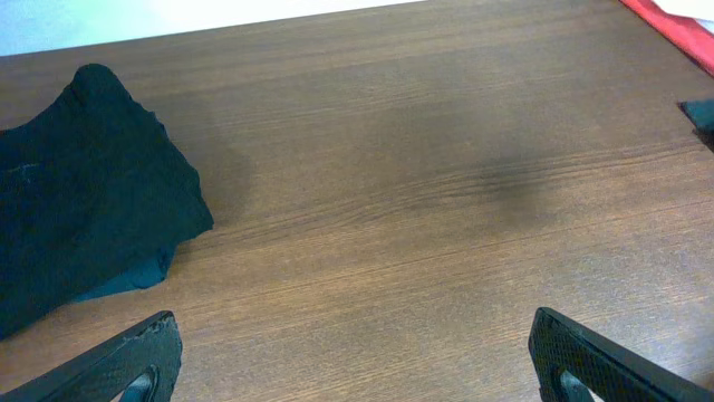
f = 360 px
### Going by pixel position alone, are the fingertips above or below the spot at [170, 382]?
Above.

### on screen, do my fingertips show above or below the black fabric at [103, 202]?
Below.

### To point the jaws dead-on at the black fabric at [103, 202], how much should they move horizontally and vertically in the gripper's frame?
Left 25.2 cm and down 8.5 cm.

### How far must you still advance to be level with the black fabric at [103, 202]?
24.7 cm.

